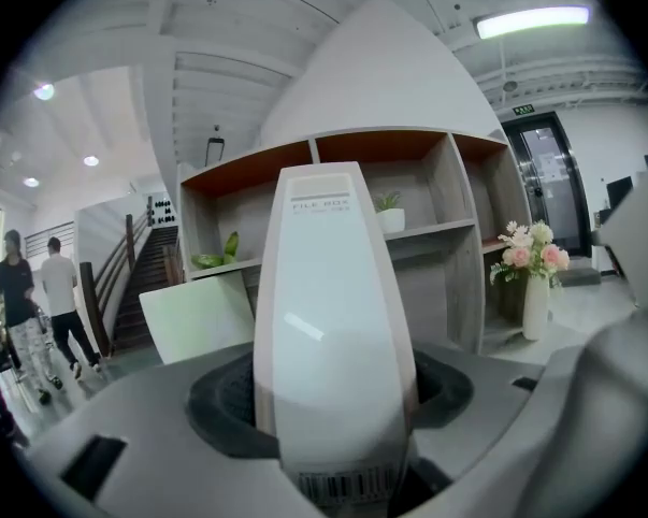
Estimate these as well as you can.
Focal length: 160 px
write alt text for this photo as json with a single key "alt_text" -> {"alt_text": "wide-angle view from a gripper in a bright indoor space, with shelves, a staircase and two people walking in the background"}
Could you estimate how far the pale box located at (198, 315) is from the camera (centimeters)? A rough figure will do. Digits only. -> 23
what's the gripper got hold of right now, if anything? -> it's holding a pale box with printed lettering and a barcode on it.
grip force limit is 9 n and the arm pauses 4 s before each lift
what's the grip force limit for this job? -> 9 n
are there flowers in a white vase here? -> yes, there are
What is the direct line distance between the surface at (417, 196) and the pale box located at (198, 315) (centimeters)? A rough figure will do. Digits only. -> 56
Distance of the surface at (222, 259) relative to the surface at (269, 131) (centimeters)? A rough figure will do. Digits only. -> 197
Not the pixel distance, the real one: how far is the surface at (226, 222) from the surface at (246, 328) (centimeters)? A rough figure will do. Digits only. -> 29
